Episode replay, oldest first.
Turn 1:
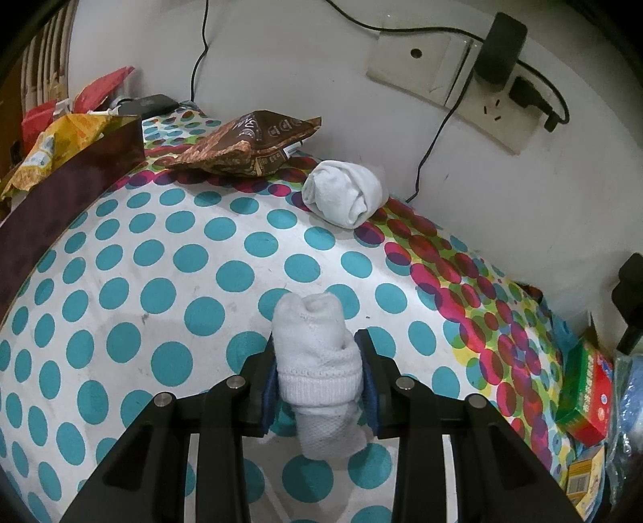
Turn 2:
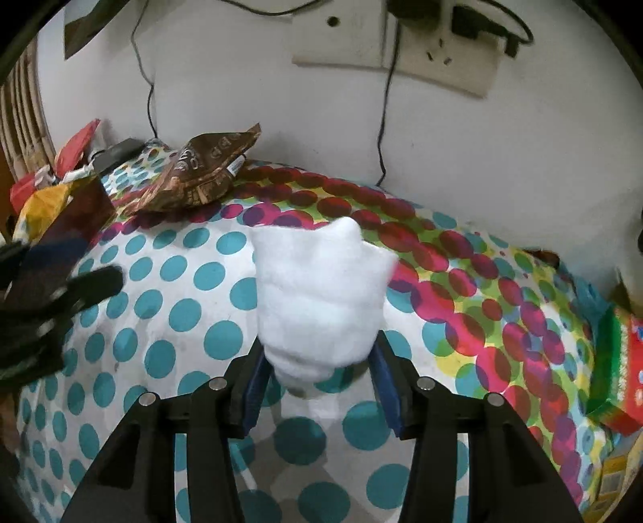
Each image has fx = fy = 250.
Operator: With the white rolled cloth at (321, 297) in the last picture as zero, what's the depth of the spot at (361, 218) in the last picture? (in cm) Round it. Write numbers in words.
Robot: eleven centimetres
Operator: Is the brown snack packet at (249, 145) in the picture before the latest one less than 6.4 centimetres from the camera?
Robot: no
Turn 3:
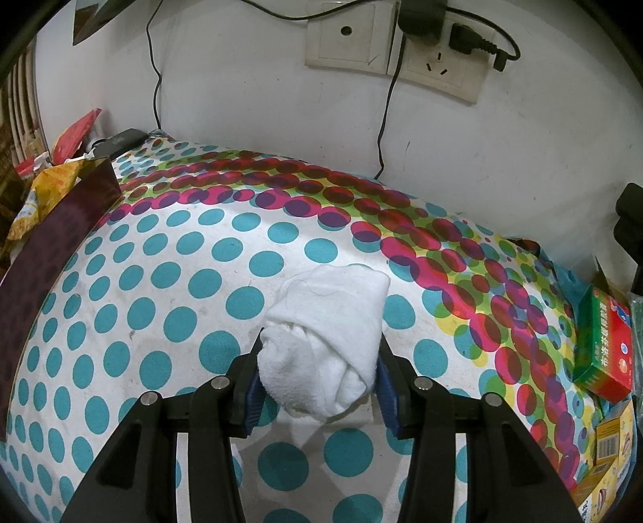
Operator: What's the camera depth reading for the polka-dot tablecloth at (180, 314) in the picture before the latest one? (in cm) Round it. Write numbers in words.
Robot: fourteen centimetres
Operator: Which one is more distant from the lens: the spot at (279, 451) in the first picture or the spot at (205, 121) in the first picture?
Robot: the spot at (205, 121) in the first picture
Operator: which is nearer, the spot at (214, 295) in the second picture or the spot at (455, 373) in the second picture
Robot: the spot at (455, 373) in the second picture
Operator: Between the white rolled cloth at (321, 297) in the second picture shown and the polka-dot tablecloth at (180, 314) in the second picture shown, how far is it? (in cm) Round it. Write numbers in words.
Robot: ten centimetres
